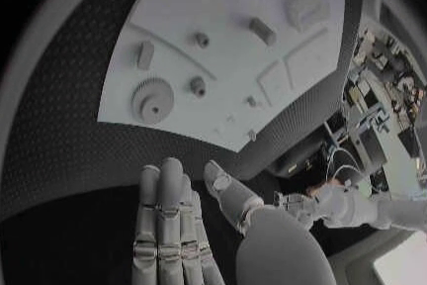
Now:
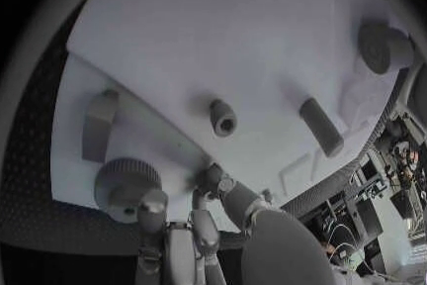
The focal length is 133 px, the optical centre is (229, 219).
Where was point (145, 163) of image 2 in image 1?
[163, 79]
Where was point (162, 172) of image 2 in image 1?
[173, 85]
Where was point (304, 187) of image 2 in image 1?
[288, 98]
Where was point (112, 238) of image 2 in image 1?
[135, 161]
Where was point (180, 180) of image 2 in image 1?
[184, 90]
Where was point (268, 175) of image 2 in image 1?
[247, 81]
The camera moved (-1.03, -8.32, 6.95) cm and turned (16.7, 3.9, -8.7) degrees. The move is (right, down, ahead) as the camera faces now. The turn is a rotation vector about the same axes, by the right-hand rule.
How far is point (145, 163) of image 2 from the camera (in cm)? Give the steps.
In image 1: (163, 79)
Lens distortion: too large to triangulate
Depth by eye ~ 9.0 cm
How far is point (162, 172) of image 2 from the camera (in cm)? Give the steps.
In image 1: (173, 85)
Lens distortion: too large to triangulate
Depth by eye ~ 10.7 cm
